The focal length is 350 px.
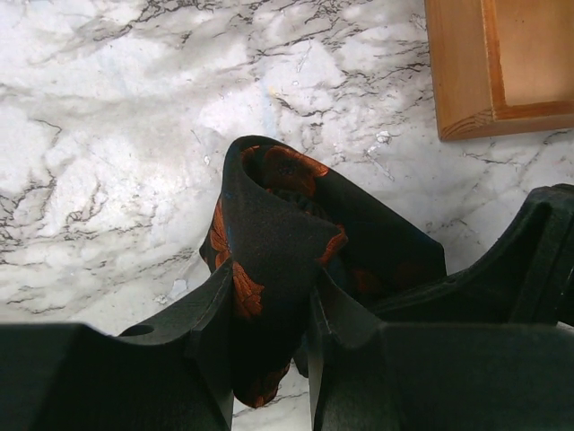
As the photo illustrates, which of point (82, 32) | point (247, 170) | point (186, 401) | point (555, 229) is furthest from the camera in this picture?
point (82, 32)

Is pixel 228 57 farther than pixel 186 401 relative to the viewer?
Yes

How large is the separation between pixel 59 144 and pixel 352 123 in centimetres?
15.9

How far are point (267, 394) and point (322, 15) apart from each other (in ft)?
0.622

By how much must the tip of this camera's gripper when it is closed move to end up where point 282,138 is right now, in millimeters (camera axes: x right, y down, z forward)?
(2, -63, 45)

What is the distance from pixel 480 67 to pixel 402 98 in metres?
0.047

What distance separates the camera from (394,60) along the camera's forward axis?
0.197m

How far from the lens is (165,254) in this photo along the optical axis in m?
0.192

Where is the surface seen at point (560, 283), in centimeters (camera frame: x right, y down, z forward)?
(7.6, 1.8, 9.8)

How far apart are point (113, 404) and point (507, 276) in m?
0.113

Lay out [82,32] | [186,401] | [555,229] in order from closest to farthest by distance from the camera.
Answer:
[186,401] < [555,229] < [82,32]

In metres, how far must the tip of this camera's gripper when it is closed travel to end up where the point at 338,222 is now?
0.046

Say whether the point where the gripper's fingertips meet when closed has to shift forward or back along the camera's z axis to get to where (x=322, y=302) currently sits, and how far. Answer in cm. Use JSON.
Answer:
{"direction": "back", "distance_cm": 5.3}

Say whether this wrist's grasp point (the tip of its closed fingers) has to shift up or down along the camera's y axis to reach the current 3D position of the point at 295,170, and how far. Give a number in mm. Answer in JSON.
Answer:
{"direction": "up", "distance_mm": 43}

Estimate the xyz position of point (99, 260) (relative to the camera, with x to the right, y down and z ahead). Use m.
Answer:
(-0.103, 0.022, 0.189)

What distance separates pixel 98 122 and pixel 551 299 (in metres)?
0.212

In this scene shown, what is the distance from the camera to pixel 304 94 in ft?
0.636

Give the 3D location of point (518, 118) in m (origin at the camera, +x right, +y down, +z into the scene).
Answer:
(0.100, -0.044, 0.152)

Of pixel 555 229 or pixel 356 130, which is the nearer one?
pixel 555 229

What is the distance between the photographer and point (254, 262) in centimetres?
12.1

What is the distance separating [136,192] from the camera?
190 millimetres

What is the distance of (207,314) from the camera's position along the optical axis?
0.085 meters

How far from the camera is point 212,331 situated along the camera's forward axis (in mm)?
80

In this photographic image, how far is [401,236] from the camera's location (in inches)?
6.68

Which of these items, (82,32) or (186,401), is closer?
(186,401)

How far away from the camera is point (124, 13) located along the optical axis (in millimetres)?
186

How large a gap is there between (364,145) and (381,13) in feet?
0.245
